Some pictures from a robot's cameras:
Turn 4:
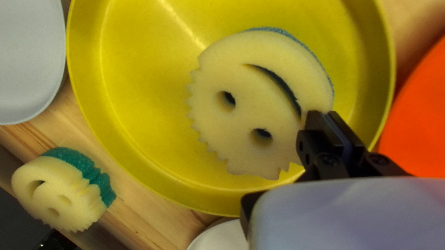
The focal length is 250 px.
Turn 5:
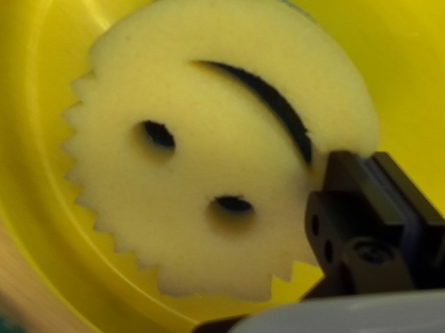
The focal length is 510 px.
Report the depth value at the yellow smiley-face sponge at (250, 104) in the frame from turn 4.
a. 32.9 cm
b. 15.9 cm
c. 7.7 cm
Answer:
b
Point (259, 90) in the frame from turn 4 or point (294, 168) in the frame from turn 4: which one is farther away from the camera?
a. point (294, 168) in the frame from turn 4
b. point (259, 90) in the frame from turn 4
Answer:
a
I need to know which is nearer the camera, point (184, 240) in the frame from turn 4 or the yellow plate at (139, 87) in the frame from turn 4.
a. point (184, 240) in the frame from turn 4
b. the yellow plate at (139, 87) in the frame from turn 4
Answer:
b
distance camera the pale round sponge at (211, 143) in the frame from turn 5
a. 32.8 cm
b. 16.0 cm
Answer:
b
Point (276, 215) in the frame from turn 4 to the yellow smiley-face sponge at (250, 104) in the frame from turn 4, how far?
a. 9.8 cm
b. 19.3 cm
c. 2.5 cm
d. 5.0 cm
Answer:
a
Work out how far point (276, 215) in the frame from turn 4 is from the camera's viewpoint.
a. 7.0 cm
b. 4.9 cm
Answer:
a
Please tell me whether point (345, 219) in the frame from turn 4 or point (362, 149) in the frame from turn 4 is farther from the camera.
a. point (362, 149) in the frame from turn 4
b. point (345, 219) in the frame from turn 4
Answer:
a
